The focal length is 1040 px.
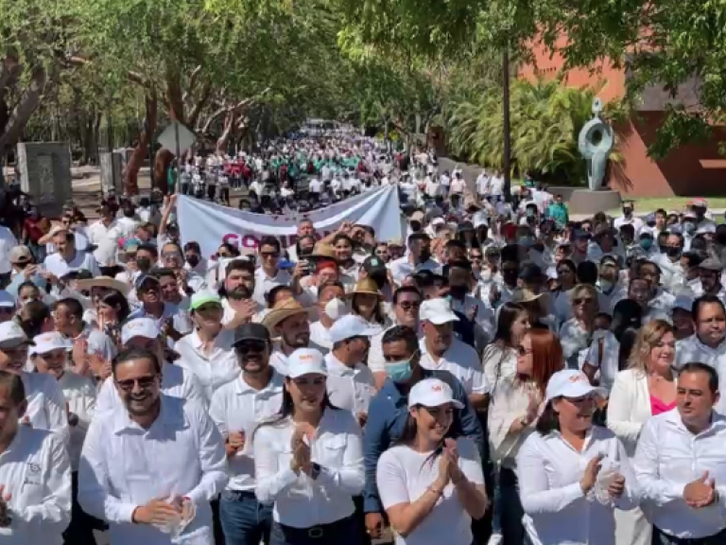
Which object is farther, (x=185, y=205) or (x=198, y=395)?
(x=185, y=205)

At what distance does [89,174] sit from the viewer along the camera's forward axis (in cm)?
6389

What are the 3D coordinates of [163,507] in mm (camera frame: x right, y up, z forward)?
(-794, -933, 4115)

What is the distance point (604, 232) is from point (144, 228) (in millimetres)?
5494

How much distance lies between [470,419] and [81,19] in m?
15.8

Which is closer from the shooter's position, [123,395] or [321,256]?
[123,395]

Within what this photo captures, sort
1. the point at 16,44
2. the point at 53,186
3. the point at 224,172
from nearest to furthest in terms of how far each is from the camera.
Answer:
the point at 16,44, the point at 53,186, the point at 224,172

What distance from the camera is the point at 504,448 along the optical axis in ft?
17.8

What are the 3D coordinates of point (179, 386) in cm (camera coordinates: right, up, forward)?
(-94, -58, 527)

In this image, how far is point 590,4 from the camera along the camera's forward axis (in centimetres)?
857

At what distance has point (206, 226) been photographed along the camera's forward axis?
13.0 metres

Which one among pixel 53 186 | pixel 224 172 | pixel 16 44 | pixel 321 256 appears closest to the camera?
pixel 321 256

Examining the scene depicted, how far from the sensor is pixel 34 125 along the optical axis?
60.2 m

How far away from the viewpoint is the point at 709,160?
112ft

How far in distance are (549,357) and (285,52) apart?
15.9m

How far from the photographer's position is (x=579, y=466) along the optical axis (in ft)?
14.3

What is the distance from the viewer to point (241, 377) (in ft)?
17.7

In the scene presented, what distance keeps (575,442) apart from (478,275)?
598 cm

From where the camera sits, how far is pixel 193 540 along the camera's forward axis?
4.25 m

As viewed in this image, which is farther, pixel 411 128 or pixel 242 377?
pixel 411 128

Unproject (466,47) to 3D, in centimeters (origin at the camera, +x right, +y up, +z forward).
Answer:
(111, 240, 1109)

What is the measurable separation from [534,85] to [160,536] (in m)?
36.7

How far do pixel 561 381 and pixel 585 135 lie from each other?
1114 inches
